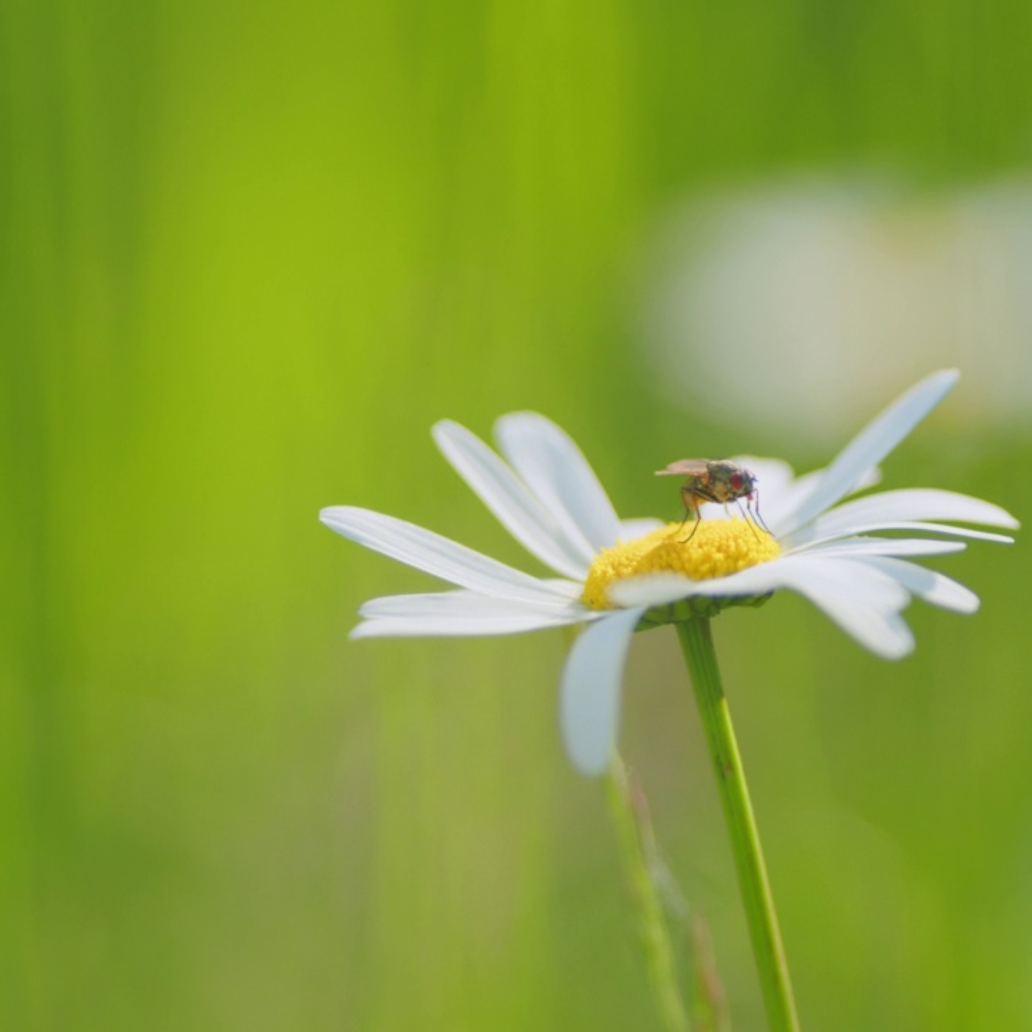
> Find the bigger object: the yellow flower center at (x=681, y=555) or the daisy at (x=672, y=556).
daisy
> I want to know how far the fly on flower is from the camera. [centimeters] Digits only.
15.3
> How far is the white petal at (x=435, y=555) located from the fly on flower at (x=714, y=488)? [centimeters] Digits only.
2.3
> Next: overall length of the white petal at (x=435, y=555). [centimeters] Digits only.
1.8
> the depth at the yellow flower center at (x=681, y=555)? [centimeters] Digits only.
14.2
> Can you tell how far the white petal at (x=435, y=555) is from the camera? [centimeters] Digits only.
14.4
